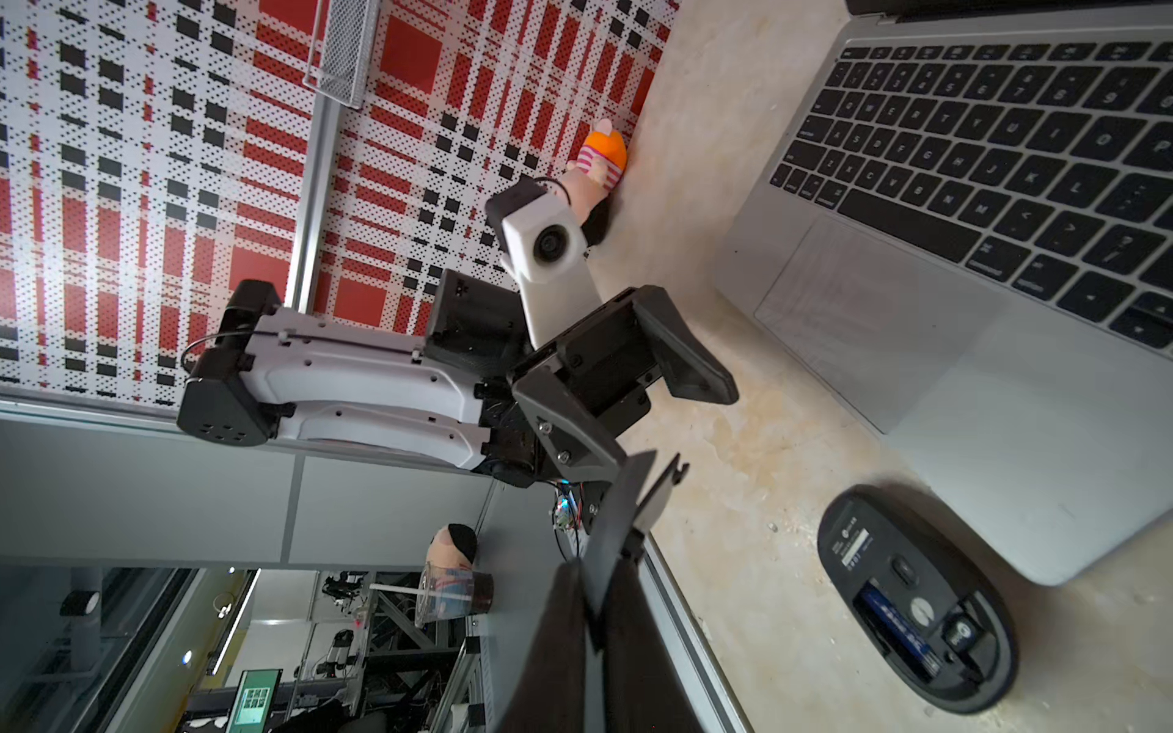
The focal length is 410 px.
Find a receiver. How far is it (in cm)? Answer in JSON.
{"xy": [958, 634], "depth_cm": 16.7}
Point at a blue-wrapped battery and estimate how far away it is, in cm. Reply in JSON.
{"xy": [892, 626], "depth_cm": 19.6}
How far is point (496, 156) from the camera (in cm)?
66.6
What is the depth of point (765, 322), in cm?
32.5
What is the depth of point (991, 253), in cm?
20.4
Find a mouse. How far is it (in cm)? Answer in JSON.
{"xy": [914, 595], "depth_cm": 18.4}
